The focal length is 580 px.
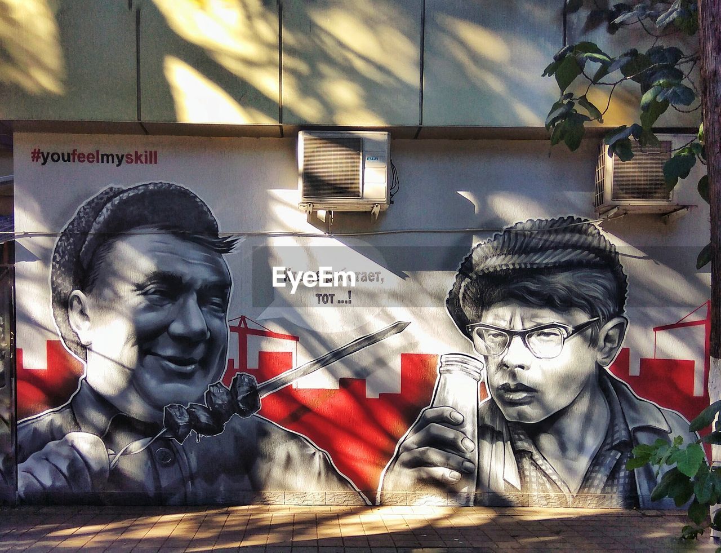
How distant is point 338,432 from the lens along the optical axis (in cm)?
625

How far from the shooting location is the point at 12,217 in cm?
646

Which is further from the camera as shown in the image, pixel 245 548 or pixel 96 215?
pixel 96 215

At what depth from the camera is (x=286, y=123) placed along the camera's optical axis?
5969 mm

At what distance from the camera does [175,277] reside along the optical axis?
20.5 feet

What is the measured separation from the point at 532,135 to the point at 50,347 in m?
5.59

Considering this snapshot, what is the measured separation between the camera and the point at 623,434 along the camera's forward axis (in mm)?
6262

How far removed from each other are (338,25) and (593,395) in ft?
15.6

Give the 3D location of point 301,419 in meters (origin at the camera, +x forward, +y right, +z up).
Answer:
(6.25, -0.64, -1.54)

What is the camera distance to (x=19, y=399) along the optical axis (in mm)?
6152

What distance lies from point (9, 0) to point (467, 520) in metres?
6.97

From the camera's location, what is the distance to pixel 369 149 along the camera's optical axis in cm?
595

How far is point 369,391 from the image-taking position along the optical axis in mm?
6266

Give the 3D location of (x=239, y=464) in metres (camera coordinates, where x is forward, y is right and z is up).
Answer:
(6.21, -1.30, -2.01)

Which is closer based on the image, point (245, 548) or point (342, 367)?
point (245, 548)

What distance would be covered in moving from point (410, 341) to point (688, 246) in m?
3.17

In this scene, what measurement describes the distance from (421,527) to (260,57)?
4984mm

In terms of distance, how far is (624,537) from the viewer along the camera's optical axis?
18.2ft

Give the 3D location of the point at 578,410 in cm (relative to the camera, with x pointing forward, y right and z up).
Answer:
(629, 236, -145)

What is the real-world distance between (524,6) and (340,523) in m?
5.58
